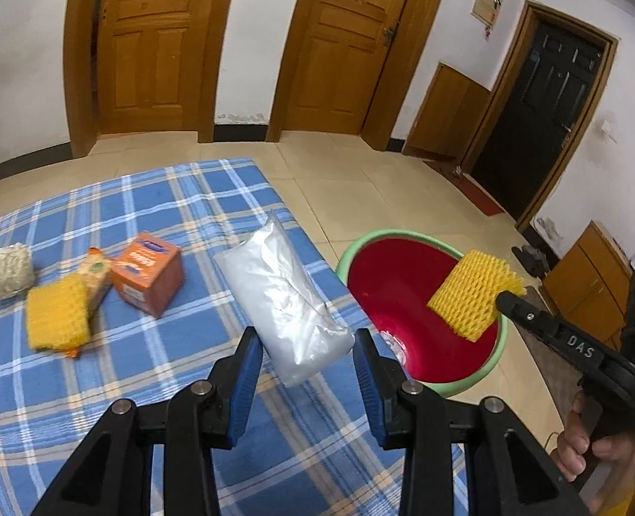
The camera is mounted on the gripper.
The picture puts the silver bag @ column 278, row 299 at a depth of 11 centimetres.
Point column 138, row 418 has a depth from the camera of 6 centimetres.
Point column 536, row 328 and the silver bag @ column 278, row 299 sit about 18 centimetres from each other.
